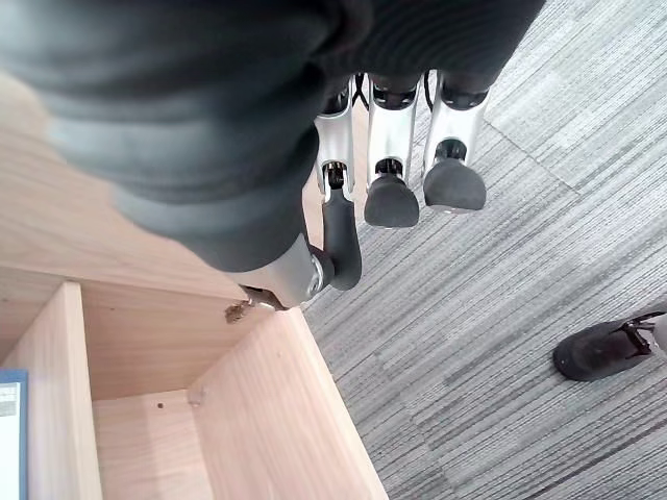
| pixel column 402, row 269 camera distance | 26.7 in |
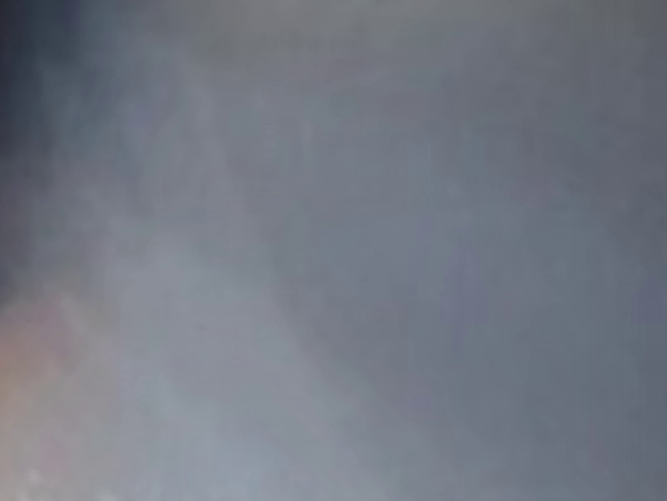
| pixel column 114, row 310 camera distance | 2.5 in |
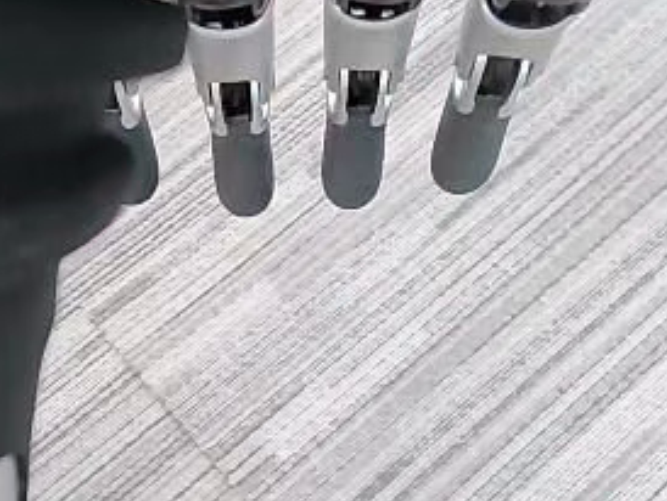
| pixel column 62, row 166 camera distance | 2.4 in |
